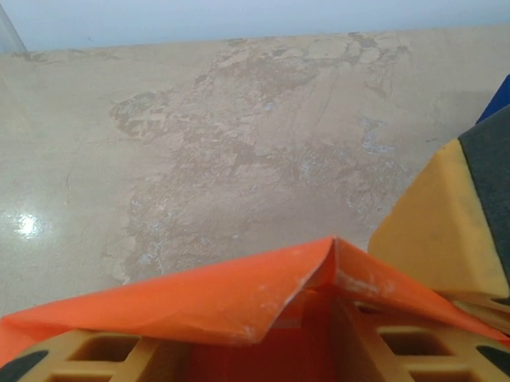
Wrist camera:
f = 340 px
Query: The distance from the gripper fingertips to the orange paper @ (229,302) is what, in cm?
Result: approximately 4.0cm
